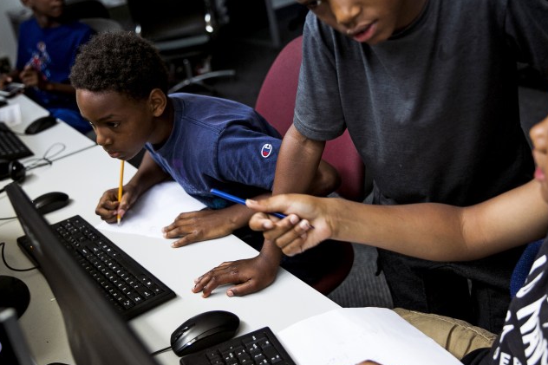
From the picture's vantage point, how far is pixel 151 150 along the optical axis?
157cm

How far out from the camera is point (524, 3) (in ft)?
3.15

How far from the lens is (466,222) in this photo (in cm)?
101

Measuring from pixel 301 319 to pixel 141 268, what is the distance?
380 mm

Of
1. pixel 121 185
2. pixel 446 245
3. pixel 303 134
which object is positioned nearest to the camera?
pixel 446 245

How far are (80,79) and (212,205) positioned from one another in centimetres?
45

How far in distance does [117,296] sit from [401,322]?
0.55 meters

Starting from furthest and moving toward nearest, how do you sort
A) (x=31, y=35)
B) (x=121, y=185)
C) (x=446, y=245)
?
(x=31, y=35), (x=121, y=185), (x=446, y=245)

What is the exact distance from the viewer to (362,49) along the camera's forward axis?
1.10 metres

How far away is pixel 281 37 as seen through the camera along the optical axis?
554 centimetres

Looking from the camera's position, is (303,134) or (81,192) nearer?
(303,134)

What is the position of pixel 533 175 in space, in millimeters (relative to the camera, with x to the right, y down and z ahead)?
(554, -15, 1210)

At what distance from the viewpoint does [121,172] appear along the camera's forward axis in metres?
1.50

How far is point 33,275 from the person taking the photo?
1.33 metres

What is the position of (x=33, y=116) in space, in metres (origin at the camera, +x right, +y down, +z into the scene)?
(-1.01, -0.28, 2.43)

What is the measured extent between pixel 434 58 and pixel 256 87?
11.2ft

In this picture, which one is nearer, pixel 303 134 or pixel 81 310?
pixel 81 310

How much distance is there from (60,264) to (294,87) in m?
1.10

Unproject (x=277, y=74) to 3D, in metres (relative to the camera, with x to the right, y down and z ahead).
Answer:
(0.01, -0.32, 1.71)

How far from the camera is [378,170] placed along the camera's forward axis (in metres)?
1.24

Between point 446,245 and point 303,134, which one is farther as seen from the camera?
point 303,134

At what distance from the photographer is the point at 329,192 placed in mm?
1431

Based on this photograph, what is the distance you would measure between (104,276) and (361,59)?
686mm
